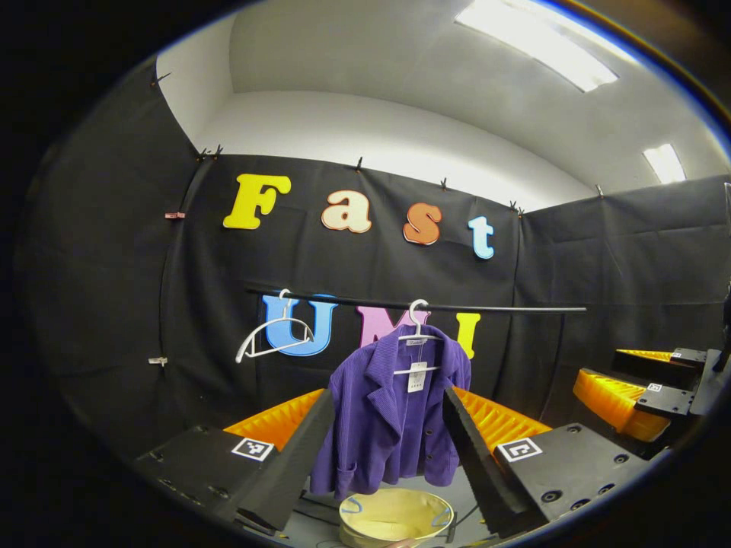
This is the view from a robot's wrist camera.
Taking the spot at pixel 220,351 as the reference, the spot at pixel 534,138 is farther away by 63 centimeters.
Taking the spot at pixel 285,192 as the reference, the spot at pixel 389,166 is farther away by 18 centimeters.
Taking the spot at pixel 534,283 as the reference, the spot at pixel 343,122 is farther away by 67 centimeters.
The camera's distance to the spot at pixel 221,378 comes out to 90 centimeters.
The Euclidean distance from the spot at pixel 389,166 to the spot at pixel 285,192 measures 60 centimeters.
The estimated distance from the spot at pixel 534,283 to the spot at pixel 534,138 is 182 centimeters.
In the real scene, the spot at pixel 220,351 and the spot at pixel 343,122 are separated by 198 centimeters, point to point.
